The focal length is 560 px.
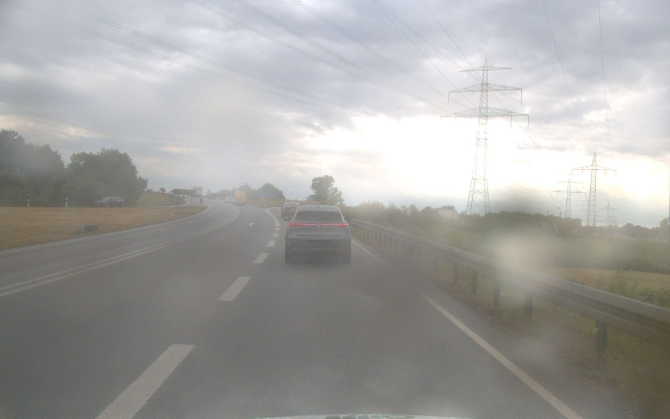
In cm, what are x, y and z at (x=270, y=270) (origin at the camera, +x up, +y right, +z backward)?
(-148, -167, -1357)

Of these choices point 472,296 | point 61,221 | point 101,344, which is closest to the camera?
point 101,344

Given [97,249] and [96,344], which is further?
[97,249]

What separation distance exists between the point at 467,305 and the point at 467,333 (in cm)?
191

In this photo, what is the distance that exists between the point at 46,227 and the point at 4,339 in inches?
1119

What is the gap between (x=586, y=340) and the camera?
673 cm

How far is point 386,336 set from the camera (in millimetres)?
6785

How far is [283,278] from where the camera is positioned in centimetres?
1364

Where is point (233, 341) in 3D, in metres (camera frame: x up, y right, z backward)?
(-1.47, -1.22, -6.43)

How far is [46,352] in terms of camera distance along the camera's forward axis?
6.03 metres

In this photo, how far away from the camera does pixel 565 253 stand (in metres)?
50.4

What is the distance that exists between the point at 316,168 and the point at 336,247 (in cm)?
192

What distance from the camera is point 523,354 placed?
5927 mm

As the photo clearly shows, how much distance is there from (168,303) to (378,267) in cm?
639

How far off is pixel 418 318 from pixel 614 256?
1940 inches

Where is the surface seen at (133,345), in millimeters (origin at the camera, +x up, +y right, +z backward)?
(-1473, -2293, -6252)

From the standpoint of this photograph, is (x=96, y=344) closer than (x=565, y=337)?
Yes

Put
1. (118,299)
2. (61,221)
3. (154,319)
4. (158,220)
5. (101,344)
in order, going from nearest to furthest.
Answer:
1. (101,344)
2. (154,319)
3. (118,299)
4. (61,221)
5. (158,220)

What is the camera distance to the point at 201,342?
6544 millimetres

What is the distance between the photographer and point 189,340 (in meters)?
6.51

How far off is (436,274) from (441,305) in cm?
435

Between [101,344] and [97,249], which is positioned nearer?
[101,344]

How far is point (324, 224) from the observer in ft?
45.1
